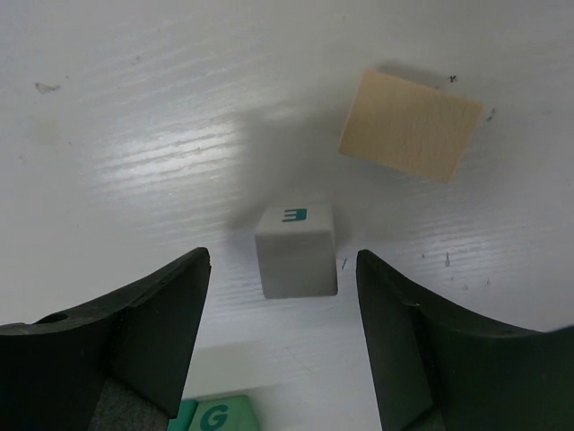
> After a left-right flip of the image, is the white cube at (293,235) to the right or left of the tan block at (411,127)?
right
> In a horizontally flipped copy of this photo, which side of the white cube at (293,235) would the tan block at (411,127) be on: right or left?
left
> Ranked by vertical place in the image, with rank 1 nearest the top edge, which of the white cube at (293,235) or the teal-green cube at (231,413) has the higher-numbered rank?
the teal-green cube
